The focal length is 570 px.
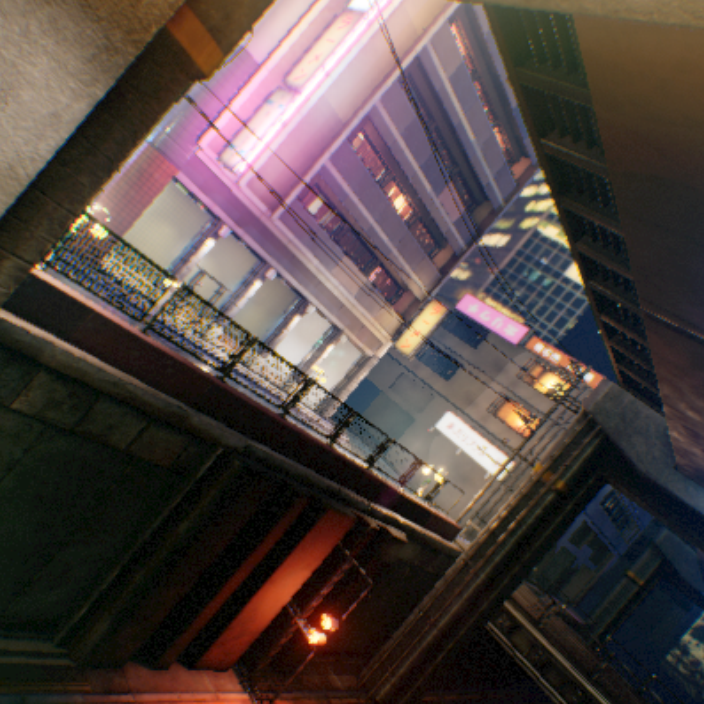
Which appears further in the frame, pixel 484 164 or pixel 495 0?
pixel 484 164

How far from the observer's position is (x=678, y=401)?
13.7 meters

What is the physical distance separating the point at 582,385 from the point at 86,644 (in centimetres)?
3002

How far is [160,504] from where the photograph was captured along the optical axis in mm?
13154

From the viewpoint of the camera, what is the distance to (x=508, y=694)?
3352cm

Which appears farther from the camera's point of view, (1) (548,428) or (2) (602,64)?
(1) (548,428)

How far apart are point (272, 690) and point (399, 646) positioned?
7.06 metres

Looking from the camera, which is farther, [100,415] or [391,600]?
[391,600]

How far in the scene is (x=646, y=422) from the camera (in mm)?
19940

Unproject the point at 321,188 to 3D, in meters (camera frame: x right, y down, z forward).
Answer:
(-1.24, -7.06, 25.75)

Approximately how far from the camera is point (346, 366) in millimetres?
31477

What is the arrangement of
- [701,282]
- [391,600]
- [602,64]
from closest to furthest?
[602,64] < [701,282] < [391,600]

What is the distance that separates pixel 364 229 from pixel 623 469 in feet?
49.3

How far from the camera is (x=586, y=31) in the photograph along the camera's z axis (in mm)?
6609

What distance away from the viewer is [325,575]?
664 inches

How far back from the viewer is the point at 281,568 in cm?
1557

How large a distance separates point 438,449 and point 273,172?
21.9 m

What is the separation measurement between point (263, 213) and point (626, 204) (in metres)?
16.8

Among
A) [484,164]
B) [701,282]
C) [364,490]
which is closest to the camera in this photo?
[701,282]

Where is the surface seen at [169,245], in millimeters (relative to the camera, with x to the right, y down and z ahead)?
(-9123, -5227, 29742)

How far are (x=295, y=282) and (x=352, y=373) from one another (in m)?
7.16

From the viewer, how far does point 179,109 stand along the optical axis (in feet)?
67.1

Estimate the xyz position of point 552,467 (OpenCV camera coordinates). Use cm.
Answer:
(787, 456, 2148)
